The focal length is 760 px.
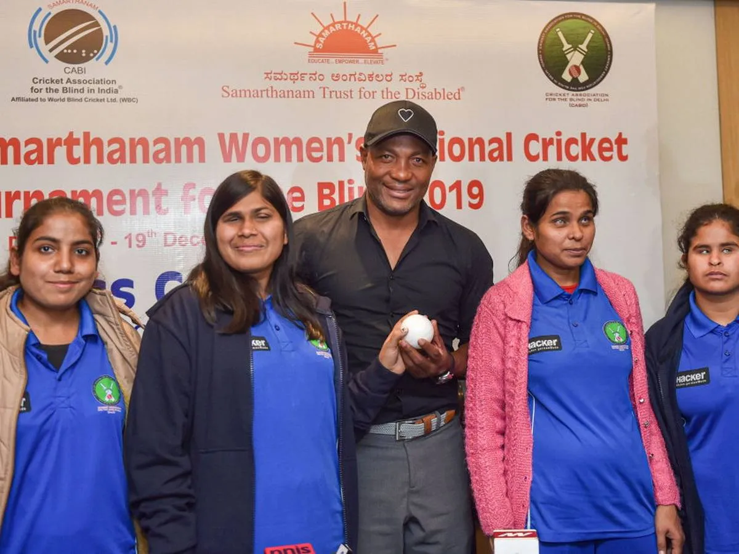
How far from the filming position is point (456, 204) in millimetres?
3615

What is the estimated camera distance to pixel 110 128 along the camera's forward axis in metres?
3.42

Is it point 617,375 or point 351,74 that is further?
point 351,74

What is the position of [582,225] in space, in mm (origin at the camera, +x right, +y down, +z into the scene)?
(683, -164, 2439)

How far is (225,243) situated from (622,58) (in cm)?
251

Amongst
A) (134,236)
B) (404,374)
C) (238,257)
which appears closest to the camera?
(238,257)

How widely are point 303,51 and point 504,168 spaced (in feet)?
3.59

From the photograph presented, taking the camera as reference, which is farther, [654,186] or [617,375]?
[654,186]

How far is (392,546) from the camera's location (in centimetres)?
247

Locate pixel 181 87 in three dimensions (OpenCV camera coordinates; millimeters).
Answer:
(-852, -858, 3455)

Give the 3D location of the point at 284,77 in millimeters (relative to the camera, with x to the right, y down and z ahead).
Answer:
(-394, -920, 3521)

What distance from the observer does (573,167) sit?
3658 millimetres

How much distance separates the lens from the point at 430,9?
3.62 metres

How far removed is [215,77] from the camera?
3.47m

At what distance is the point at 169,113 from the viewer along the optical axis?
136 inches

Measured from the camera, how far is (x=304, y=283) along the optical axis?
2.64m

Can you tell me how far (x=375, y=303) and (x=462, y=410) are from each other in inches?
34.6

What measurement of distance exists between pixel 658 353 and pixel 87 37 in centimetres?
275

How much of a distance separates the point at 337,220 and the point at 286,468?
40.9 inches

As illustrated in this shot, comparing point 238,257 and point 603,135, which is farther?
point 603,135

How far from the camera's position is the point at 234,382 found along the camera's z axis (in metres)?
1.98

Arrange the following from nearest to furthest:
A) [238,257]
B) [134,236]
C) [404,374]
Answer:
[238,257], [404,374], [134,236]

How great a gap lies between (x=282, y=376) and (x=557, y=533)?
914mm
